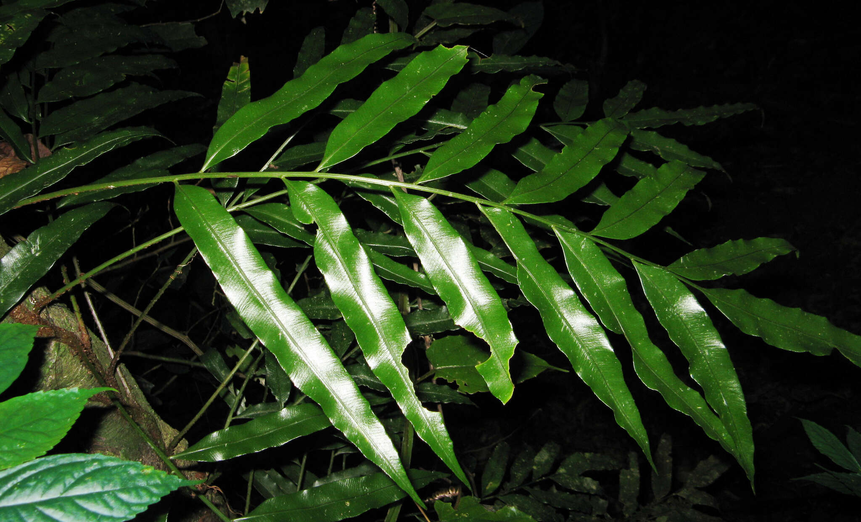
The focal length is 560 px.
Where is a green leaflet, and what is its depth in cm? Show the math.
Pixel: (282, 326)
Endpoints: (176, 187), (417, 499)
Size in pixels = √((417 − 176)² + (499 − 187)²) = 394 px
Actual size ≈ 18.5 cm
Distance = focal length × actual size ÷ size in pixels = 560 × 18.5 ÷ 394 = 26.3 cm
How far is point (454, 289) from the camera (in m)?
0.282
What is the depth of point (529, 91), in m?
0.317
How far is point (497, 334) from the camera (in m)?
0.275
